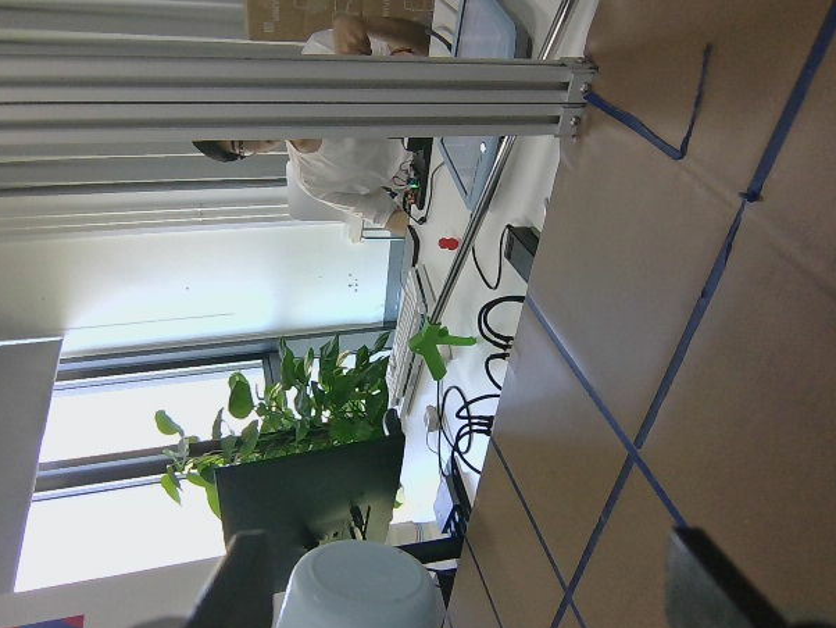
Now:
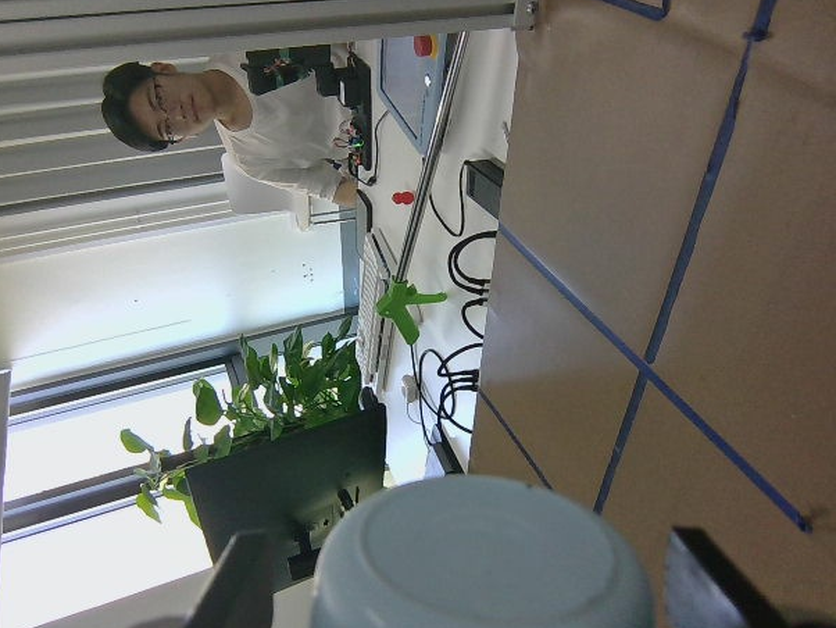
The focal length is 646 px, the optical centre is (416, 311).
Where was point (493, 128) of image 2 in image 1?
[536, 201]
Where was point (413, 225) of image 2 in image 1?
[454, 270]
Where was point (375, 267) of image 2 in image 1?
[414, 300]
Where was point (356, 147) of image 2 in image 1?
[412, 188]
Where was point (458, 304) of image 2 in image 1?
[484, 354]
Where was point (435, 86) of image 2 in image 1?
[488, 154]
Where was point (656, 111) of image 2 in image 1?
[666, 235]
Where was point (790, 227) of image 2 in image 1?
[761, 361]
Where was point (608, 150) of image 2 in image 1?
[624, 257]
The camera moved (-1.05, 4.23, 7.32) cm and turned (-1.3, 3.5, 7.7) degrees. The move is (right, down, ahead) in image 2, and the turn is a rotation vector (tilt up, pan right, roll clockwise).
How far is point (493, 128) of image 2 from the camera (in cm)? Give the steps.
Same point in image 1: (536, 201)
Lens distortion: small
Without the rotation = (536, 201) rotated by (1.3, -3.5, -7.7) degrees = (479, 175)
Parallax in y = 175 - 128 = 47 px
Pixels from centre = 175 - 311 = -136 px
Depth = (focal length · move down - pixels from centre · move ahead) / parallax = (646 · 4.23 - (-136) · 7.32) / 47 = (2732.58 - (-995.52)) / 47 = 3728.1 / 47 = 79.3 cm
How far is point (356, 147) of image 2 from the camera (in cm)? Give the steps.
Same point in image 1: (412, 188)
Lens distortion: small
Without the rotation = (412, 188) rotated by (1.3, -3.5, -7.7) degrees = (355, 177)
Parallax in y = 177 - 147 = 30 px
Pixels from centre = 177 - 311 = -134 px
Depth = (focal length · move down - pixels from centre · move ahead) / parallax = (646 · 4.23 - (-134) · 7.32) / 30 = (2732.58 - (-980.88)) / 30 = 3713.46 / 30 = 123.8 cm
